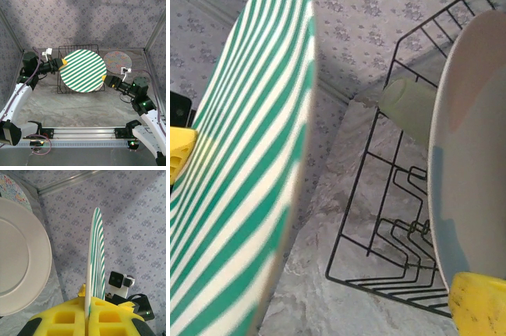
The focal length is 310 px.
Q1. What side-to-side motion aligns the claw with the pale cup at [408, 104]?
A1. My estimate is 6.4 inches right.

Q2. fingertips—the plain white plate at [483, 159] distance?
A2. It measures 7.6 inches.

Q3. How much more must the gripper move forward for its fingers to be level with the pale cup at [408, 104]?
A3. About 14.5 inches, forward only.

